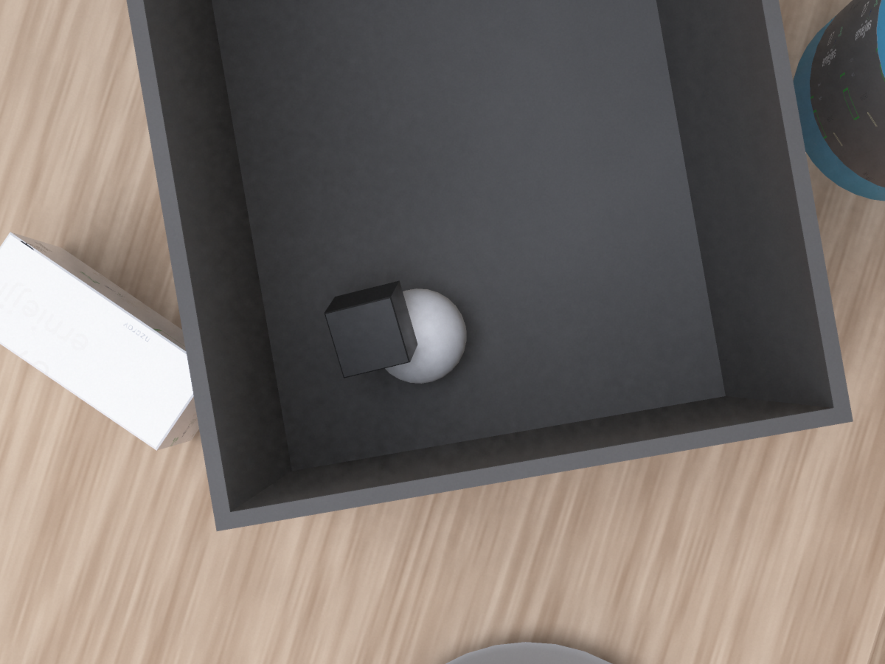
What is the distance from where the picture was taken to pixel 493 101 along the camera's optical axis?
0.773 meters

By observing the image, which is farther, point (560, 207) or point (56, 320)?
point (560, 207)

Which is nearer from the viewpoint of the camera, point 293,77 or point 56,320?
point 56,320

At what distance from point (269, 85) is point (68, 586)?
0.233 meters

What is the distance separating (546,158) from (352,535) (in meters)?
0.183

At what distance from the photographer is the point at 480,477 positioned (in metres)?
0.553

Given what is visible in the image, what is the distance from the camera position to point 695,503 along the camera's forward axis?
772mm

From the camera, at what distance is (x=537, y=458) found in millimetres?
556

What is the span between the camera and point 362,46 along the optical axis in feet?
2.538

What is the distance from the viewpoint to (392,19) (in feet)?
2.538

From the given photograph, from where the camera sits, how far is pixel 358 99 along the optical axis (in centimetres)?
77.3

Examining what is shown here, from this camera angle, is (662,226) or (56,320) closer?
(56,320)

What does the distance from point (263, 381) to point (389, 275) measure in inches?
3.36

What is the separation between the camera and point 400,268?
2.532ft

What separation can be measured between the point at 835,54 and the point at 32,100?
1.121 feet

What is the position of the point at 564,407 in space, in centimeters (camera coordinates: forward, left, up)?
(77.0, -5.3, -3.3)

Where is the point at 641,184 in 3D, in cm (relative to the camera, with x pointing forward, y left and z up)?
(77.2, -8.6, 6.4)
